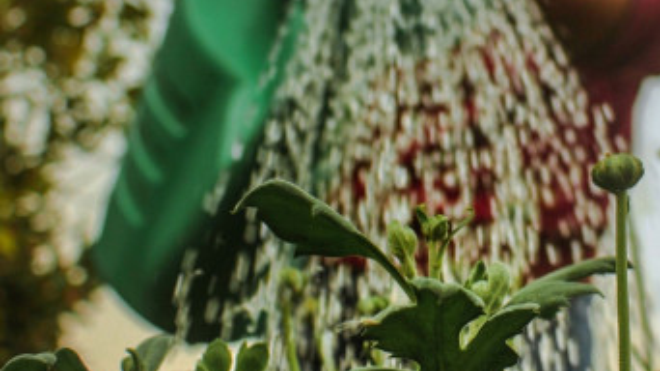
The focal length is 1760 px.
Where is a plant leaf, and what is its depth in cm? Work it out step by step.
Position in the image: (313, 227)
Endpoints: (247, 192), (413, 292)
Size in pixels = √((413 − 247)² + (292 − 192)²) = 194 px
Actual size ≈ 5.8 cm
Depth = focal length × actual size / size in pixels = 1760 × 5.8 / 194 = 52.6 cm
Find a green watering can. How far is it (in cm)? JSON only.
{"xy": [228, 80], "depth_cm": 107.3}
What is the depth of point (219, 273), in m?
0.992
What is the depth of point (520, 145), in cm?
109.1
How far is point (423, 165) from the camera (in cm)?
106.1
